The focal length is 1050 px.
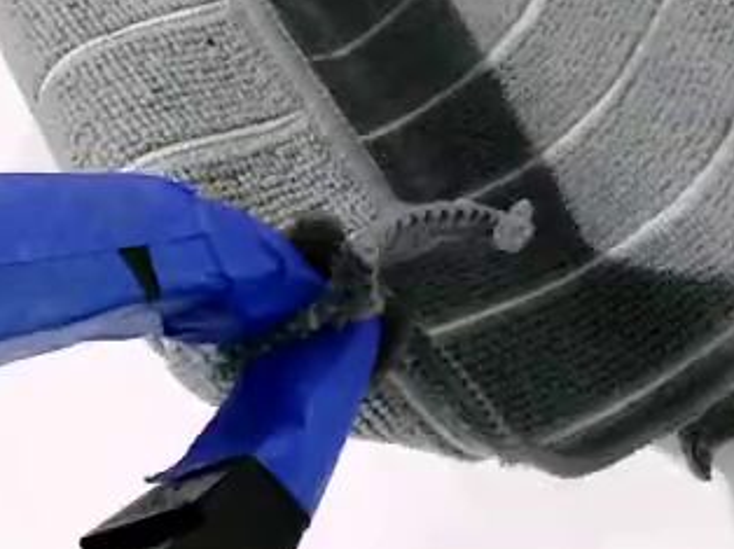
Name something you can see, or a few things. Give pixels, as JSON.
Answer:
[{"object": "towel", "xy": [585, 3]}]

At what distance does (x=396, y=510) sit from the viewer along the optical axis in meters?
0.27

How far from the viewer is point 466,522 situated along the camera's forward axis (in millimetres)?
246

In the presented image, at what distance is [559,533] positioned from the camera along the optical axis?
0.23 meters

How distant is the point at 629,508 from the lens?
212mm

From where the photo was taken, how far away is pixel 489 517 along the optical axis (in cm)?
24.0

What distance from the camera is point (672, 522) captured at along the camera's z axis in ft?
0.67

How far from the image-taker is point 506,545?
0.24 m
